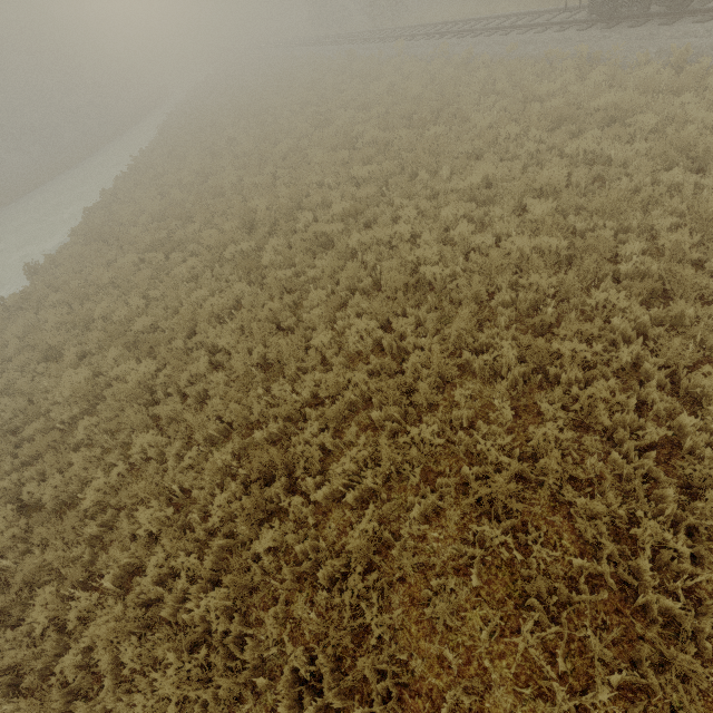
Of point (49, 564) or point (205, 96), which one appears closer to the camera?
point (49, 564)

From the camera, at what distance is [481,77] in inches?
541

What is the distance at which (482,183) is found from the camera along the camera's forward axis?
9.29 metres

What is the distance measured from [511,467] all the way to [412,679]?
99.4 inches

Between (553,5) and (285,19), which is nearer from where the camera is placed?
(553,5)

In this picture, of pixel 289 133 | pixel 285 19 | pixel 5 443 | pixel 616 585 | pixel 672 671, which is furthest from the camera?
pixel 285 19

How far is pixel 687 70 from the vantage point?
935 cm

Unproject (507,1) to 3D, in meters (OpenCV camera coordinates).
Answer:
(8.55, -20.09, 20.19)

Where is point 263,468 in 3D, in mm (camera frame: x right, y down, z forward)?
(-1449, 1745, 5555)

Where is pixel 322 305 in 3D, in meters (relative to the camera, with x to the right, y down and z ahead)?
(-0.77, -1.15, 8.05)

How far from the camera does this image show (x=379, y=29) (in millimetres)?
26219

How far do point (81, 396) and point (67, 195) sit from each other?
29.8 m

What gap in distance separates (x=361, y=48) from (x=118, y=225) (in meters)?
21.0

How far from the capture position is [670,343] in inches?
191

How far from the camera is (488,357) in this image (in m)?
5.59

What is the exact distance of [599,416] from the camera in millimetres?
4742

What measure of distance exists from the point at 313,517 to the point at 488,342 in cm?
395

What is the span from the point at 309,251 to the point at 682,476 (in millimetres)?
8632

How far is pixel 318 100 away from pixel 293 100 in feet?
7.76

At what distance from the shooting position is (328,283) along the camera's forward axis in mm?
8461

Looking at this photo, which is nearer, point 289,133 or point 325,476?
point 325,476

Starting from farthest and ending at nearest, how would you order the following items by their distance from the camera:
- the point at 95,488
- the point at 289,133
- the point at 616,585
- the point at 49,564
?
the point at 289,133
the point at 95,488
the point at 49,564
the point at 616,585

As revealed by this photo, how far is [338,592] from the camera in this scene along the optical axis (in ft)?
14.3
